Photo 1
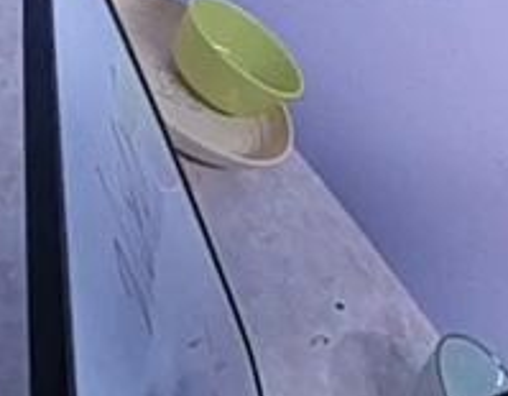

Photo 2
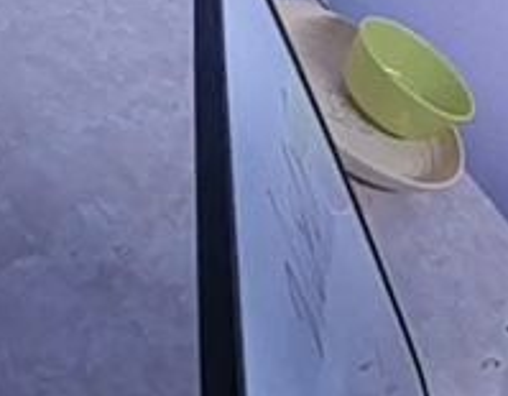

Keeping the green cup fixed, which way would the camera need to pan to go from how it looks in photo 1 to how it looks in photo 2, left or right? Left.
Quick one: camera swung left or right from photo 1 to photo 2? Left.
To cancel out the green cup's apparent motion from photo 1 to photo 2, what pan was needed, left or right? Right.
